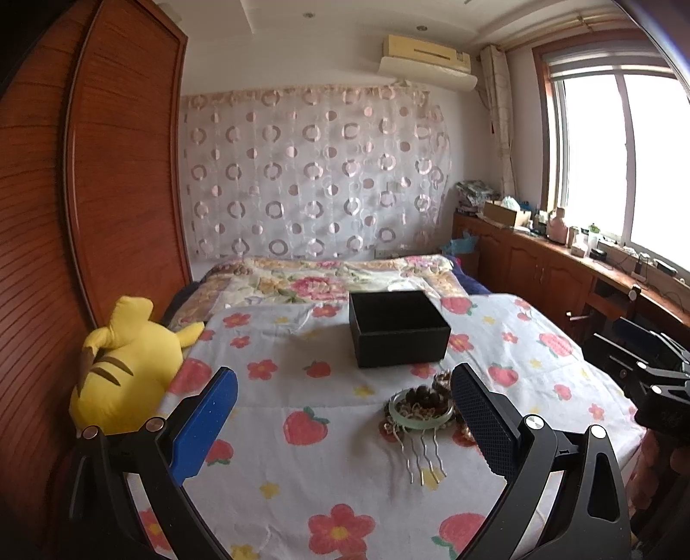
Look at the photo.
<question>Which of the surface at (281,340) or the surface at (297,246) is the shorter distance from the camera?</question>
<answer>the surface at (281,340)</answer>
<question>does the surface at (263,256) sit further than 11 ft away from the lens</question>
<answer>no</answer>
<question>Work out how far the surface at (305,176) is from the camera's viewpoint.</question>
<answer>6.4 ft</answer>
<question>Let me know the depth of the surface at (230,100).</question>
<answer>5.2 ft</answer>
